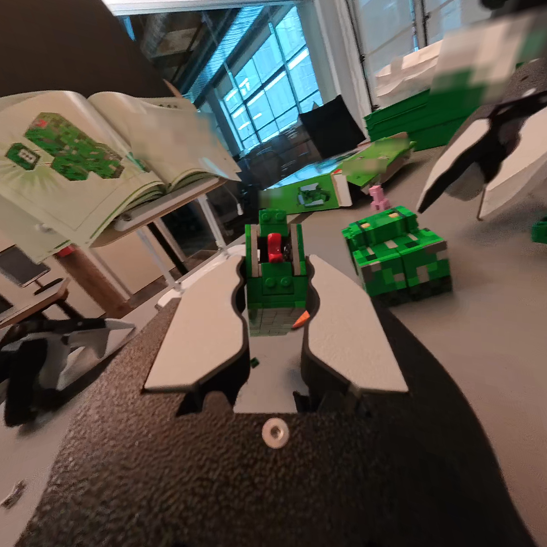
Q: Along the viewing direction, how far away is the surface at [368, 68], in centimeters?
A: 358 centimeters
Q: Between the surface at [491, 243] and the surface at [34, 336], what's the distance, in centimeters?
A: 55 centimeters
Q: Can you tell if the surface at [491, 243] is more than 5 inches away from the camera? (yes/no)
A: yes
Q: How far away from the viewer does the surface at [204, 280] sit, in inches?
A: 4 inches
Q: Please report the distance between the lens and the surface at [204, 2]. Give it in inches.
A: 93 inches
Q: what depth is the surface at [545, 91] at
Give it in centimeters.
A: 17 centimeters
